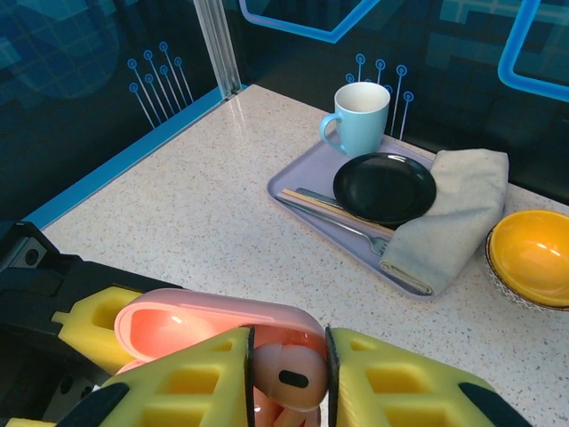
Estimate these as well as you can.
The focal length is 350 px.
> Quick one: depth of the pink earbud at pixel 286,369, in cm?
8.2
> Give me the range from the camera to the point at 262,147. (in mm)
648
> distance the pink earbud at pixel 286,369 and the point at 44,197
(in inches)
28.0
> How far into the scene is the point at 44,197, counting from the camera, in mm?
633
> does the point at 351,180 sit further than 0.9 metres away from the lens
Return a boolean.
False
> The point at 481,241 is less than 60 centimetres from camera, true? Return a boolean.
True
